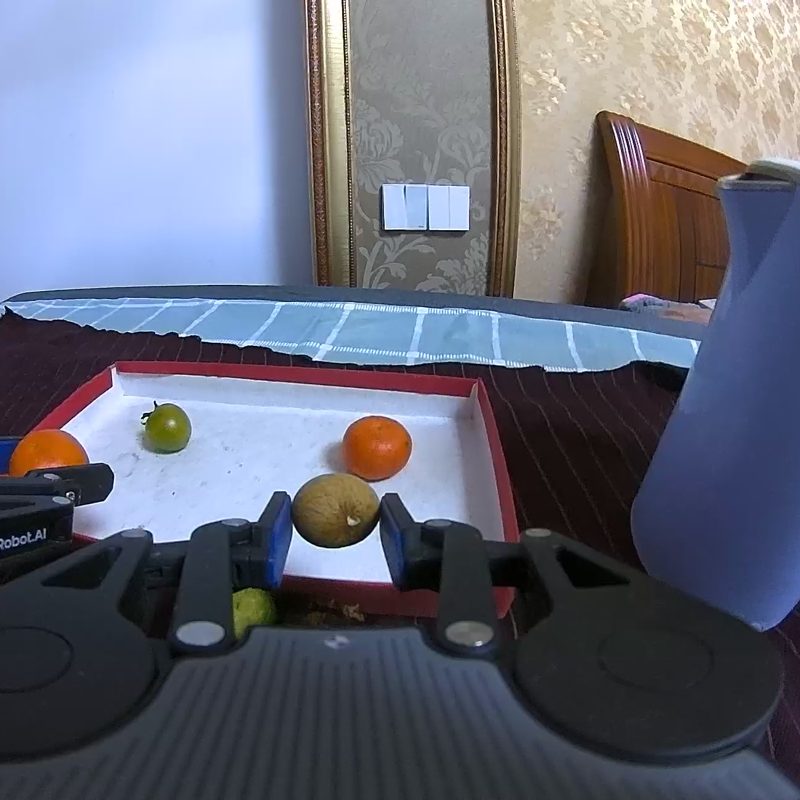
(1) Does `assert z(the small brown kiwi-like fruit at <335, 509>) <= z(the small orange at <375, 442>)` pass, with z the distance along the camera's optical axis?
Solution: yes
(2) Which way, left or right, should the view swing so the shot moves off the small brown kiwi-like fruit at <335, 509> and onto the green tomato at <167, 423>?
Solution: left
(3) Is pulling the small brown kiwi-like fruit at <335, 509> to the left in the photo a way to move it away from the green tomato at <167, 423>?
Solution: no
